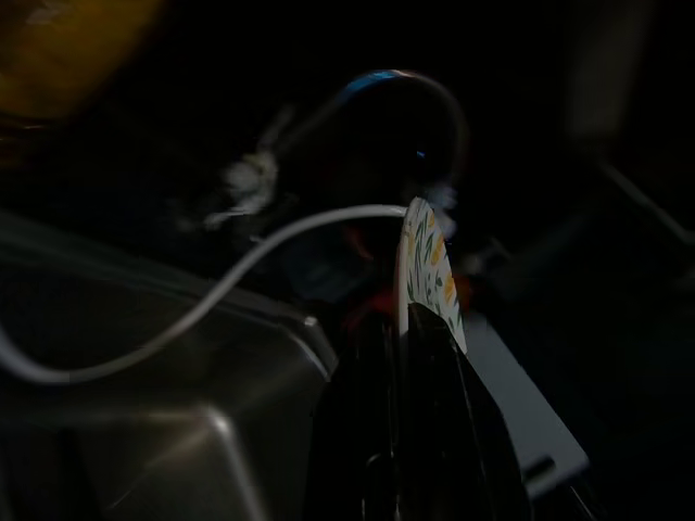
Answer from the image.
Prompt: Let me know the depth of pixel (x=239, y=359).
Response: 56.5 cm.

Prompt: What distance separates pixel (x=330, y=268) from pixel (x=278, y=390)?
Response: 18.1 cm.

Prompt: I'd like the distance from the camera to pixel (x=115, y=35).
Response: 27.8 cm.

